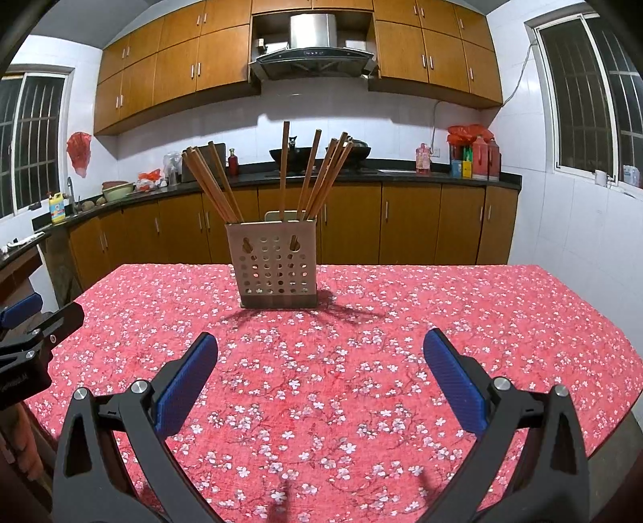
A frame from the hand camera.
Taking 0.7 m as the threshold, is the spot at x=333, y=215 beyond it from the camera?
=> yes
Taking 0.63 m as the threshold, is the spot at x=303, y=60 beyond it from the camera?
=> yes
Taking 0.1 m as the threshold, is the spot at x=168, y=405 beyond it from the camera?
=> no
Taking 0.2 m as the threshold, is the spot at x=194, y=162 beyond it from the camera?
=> yes
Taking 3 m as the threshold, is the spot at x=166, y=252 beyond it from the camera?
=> no
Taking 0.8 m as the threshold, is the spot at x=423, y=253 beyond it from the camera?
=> yes
